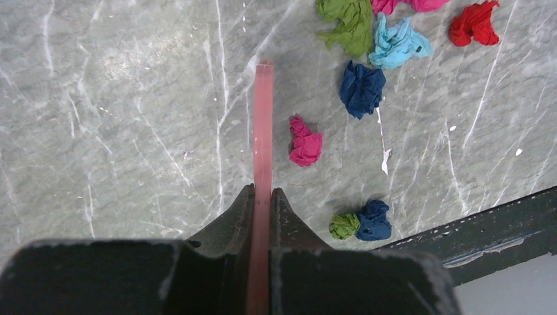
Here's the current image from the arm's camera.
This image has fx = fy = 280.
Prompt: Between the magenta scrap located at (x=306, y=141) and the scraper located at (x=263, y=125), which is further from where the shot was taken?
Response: magenta scrap

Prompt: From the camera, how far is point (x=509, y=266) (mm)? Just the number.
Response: 420

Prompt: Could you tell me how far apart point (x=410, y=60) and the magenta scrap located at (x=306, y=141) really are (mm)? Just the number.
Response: 134

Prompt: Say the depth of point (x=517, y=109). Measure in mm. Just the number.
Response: 325

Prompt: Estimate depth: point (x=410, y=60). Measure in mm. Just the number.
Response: 283

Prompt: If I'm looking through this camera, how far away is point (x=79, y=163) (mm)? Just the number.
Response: 269

